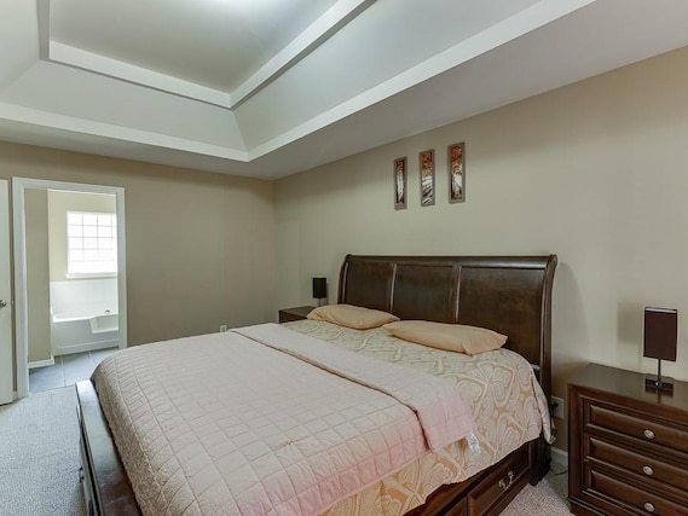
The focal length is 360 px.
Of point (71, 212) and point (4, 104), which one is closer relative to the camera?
point (4, 104)

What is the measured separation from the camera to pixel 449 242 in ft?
10.1

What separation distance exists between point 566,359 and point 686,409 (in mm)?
806

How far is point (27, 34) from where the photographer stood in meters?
2.38

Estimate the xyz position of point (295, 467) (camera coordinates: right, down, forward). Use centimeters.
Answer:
(-15, 65, 111)

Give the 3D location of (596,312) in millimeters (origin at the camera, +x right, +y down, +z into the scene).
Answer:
(1610, 346, 2275)

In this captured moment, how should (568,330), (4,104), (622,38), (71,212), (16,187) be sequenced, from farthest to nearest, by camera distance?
(71,212)
(16,187)
(4,104)
(568,330)
(622,38)

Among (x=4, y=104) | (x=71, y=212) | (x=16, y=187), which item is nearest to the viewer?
(x=4, y=104)

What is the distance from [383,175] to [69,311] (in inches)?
210

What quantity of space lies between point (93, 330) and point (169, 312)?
6.03 ft

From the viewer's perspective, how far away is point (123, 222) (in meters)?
4.07

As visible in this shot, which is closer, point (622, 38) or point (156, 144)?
point (622, 38)

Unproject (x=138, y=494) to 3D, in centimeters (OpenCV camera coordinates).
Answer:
(-70, 80, 122)

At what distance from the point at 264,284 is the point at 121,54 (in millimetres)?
3173

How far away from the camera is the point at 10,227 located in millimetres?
3454

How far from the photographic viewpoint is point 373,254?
3.78 meters

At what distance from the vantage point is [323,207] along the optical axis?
4.44 m

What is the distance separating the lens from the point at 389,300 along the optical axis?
10.9 ft

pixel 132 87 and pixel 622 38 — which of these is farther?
pixel 132 87

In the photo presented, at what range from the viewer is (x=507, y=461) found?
1989 millimetres

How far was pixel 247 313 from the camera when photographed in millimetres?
5097

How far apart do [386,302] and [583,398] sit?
67.9 inches

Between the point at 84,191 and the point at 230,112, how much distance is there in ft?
5.88
